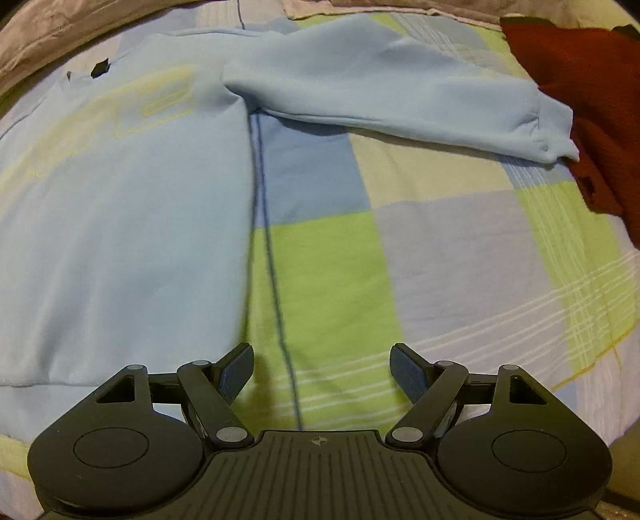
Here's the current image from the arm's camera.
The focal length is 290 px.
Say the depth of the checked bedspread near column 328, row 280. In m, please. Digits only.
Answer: 0.179
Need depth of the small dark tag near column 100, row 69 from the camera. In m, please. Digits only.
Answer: 0.270
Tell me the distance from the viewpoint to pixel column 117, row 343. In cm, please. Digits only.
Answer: 16.7
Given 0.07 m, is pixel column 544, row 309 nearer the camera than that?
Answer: no
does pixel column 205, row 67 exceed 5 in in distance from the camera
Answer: yes
